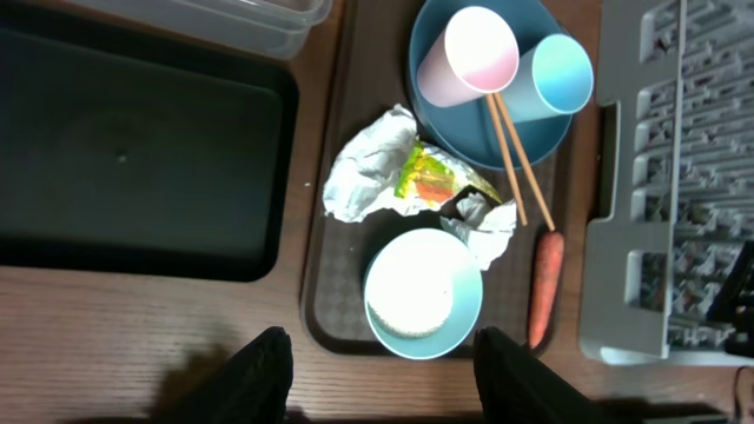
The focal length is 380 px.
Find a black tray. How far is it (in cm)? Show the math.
Location: (147, 119)
Edge pixels: (133, 272), (150, 36)
Apparent span = √((150 - 133)² + (272 - 36)²) = 237 px
Actual span ≈ 19.5 cm
Distance from the camera = focal length × actual span / apparent span = 380 × 19.5 / 237 = 31.3 cm
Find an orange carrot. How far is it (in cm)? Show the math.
Location: (548, 260)
Edge pixels: (538, 344), (552, 232)
Apparent span = √((552 - 538)² + (344 - 232)²) = 113 px
Actual span ≈ 12.9 cm
Distance from the camera = focal length × actual span / apparent span = 380 × 12.9 / 113 = 43.4 cm
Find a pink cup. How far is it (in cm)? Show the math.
Location: (469, 64)
Edge pixels: (437, 40), (504, 86)
Apparent span = √((504 - 437)² + (86 - 40)²) = 81 px
Actual span ≈ 7.3 cm
Distance from the camera = focal length × actual span / apparent span = 380 × 7.3 / 81 = 34.2 cm
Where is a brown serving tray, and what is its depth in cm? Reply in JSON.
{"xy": [372, 57], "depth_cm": 39.2}
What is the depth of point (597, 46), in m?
0.503
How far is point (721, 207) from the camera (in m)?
0.543
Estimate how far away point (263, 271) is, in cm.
34.6
